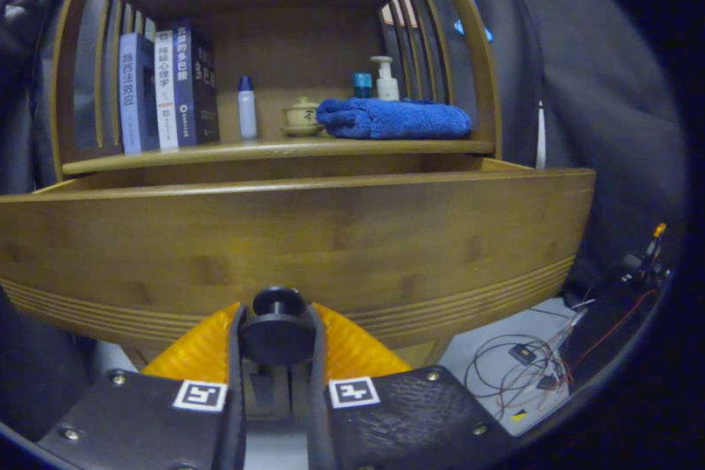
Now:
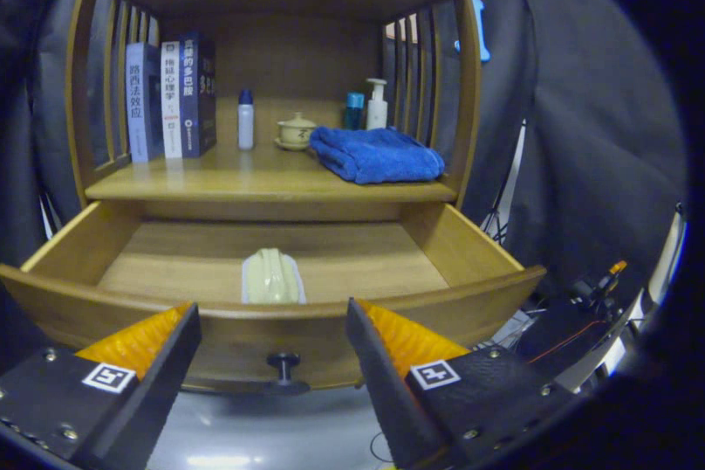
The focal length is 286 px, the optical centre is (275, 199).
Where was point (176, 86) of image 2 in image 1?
[170, 72]
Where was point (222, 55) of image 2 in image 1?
[220, 52]
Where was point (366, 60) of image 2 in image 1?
[368, 47]
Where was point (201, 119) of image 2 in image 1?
[197, 106]
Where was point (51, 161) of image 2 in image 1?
[52, 168]
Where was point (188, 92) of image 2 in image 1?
[183, 76]
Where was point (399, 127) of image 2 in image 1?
[413, 99]
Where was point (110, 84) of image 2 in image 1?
[101, 68]
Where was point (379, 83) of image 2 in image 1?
[384, 60]
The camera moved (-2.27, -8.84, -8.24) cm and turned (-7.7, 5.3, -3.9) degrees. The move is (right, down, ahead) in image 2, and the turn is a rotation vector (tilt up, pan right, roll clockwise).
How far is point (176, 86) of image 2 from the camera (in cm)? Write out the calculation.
Same point in image 1: (170, 72)
Lens distortion: too large to triangulate
Depth ≈ 46.0 cm
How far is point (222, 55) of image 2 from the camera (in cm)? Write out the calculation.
Same point in image 1: (220, 52)
Lens distortion: too large to triangulate
Depth ≈ 58.3 cm
